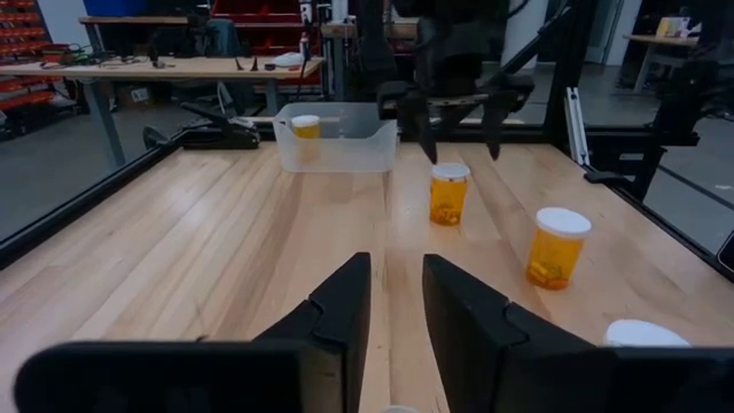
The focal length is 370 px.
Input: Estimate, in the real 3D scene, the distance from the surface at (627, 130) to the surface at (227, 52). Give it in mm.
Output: around 3098 millimetres
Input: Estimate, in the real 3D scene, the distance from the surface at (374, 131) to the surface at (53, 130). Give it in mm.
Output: around 4342 millimetres
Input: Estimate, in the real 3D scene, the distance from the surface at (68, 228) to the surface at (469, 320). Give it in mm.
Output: around 536 millimetres
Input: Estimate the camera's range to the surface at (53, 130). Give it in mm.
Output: around 3617 millimetres
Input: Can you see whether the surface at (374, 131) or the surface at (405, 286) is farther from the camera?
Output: the surface at (374, 131)
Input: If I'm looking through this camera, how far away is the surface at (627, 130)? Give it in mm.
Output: around 722 millimetres
